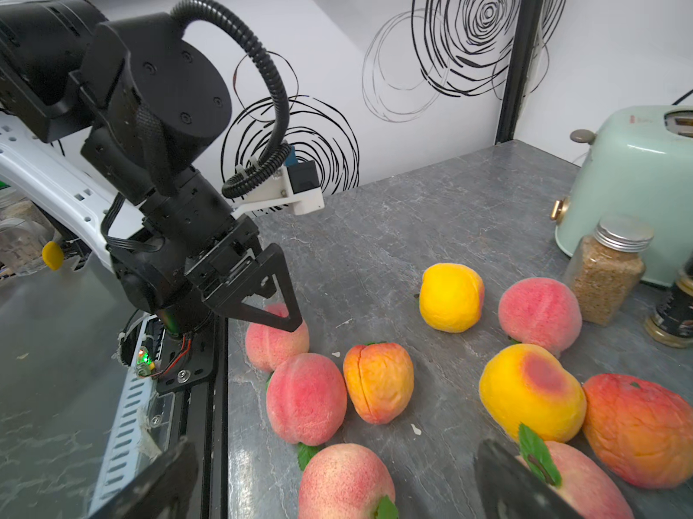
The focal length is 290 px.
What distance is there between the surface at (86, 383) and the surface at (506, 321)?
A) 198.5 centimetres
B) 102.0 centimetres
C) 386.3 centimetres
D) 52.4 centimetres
D
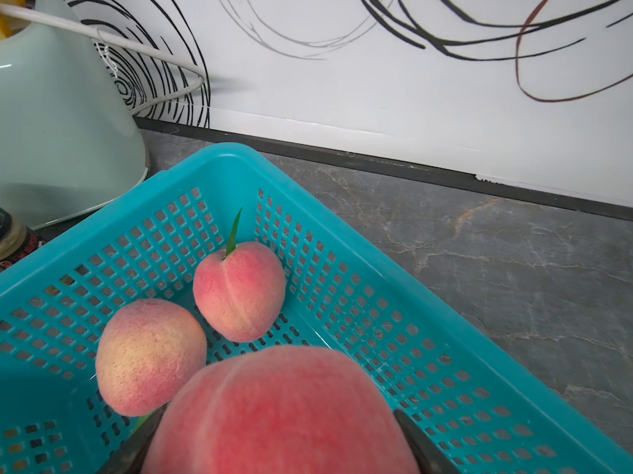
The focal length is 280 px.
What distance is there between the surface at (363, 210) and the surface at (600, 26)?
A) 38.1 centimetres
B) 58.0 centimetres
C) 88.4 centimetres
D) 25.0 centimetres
D
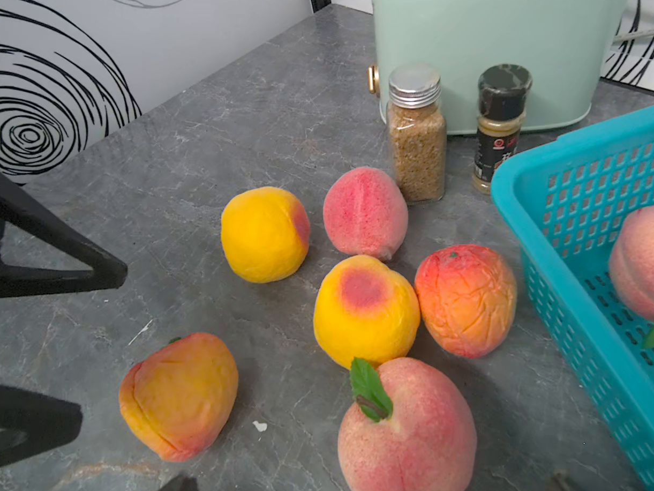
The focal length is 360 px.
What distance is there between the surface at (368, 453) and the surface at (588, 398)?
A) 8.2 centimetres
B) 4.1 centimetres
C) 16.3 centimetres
C
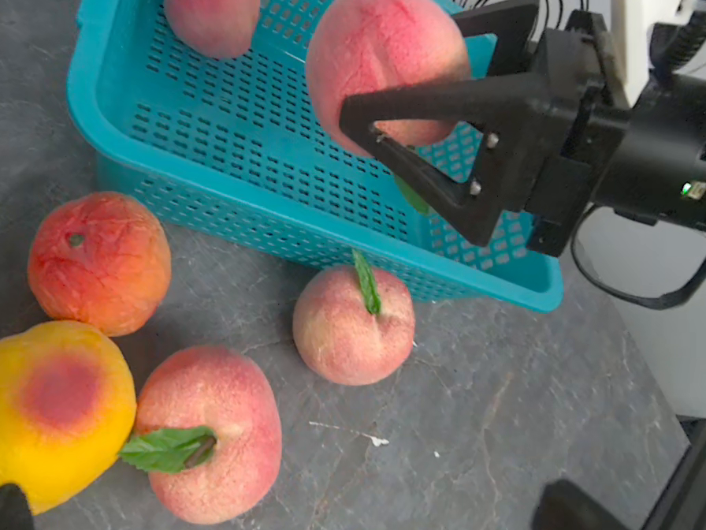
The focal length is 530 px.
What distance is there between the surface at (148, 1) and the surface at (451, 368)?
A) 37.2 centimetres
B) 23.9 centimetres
A
